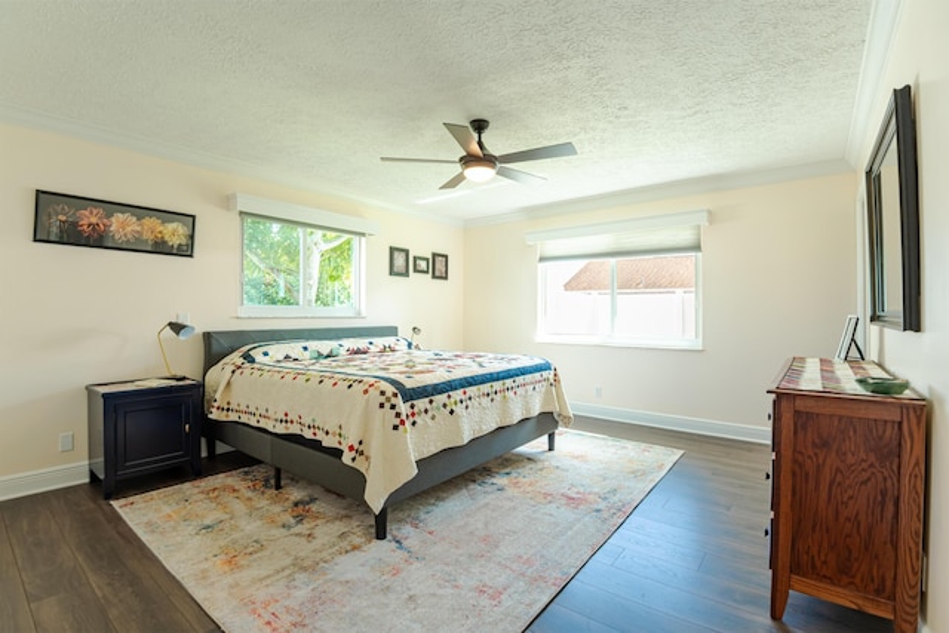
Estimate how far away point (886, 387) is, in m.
1.618
